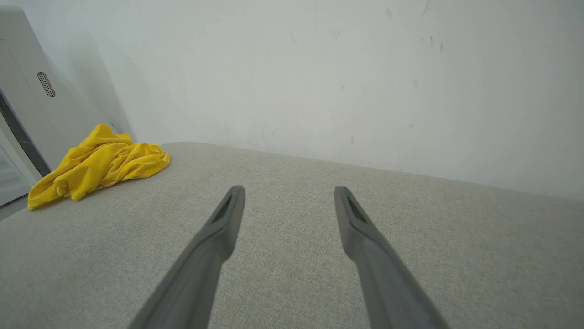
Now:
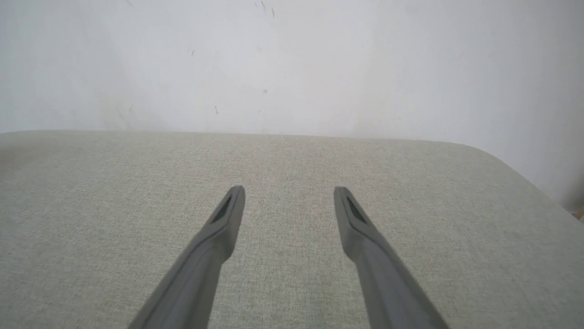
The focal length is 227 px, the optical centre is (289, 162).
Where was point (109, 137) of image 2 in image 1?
[267, 161]
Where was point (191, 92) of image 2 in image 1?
[331, 122]
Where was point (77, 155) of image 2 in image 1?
[247, 176]
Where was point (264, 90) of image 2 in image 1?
[411, 125]
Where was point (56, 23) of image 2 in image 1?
[229, 58]
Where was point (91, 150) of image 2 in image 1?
[257, 173]
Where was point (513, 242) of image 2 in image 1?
out of view
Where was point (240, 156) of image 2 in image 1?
[407, 205]
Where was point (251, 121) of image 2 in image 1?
[387, 154]
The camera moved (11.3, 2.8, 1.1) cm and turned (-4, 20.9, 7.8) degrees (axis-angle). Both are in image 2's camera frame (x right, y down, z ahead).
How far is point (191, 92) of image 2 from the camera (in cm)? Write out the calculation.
In image 1: (331, 122)
Lens distortion: small
Without the rotation = (331, 122) rotated by (4, -20.9, -7.8) degrees = (240, 105)
Parallax in x = 240 − 191 = 49 px
Pixels from centre = 240 − 289 = -49 px
Depth = (focal length × move right − pixels from centre × move ahead) ÷ parallax = (227 × 11.3 − (-49) × 1.1) ÷ 49 = (2565.1 − (-53.9)) ÷ 49 = 2619 ÷ 49 = 53.4 cm
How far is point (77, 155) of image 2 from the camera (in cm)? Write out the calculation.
In image 1: (247, 176)
Lens distortion: too large to triangulate
Estimated depth ≈ 33.0 cm
